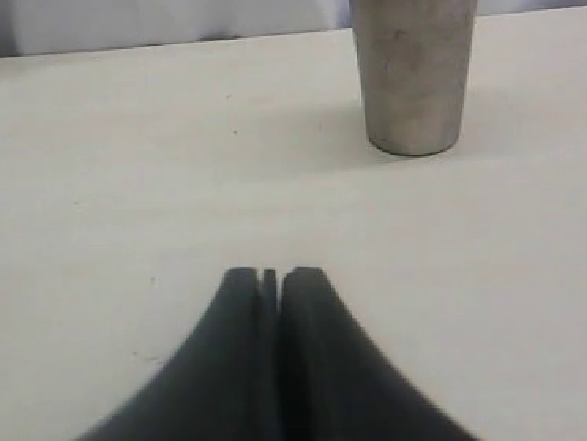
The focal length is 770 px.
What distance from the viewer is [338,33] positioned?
0.673 meters

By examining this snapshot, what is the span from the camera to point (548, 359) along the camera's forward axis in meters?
0.360

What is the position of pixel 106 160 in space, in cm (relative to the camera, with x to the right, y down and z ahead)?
(-13.0, -4.2, 53.6)

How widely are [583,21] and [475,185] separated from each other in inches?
10.36

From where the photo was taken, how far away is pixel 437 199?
18.29 inches

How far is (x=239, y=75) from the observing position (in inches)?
24.65

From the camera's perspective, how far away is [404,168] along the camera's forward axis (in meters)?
0.495

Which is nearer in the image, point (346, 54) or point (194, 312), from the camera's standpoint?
point (194, 312)

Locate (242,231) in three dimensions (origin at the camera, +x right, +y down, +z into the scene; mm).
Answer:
(-30, 6, 458)

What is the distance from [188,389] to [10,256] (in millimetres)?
404

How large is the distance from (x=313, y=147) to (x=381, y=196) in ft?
0.243

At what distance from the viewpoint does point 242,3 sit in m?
0.671

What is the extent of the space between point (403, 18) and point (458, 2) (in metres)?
0.033

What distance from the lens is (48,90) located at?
2.082ft

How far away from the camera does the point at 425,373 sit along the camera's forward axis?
360 millimetres

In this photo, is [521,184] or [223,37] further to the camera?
[223,37]

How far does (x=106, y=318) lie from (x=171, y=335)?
3.9 cm

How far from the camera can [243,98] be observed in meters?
0.592

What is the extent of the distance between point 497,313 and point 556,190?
0.114 m

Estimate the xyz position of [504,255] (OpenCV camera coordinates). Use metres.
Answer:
(0.112, 0.018, 0.420)
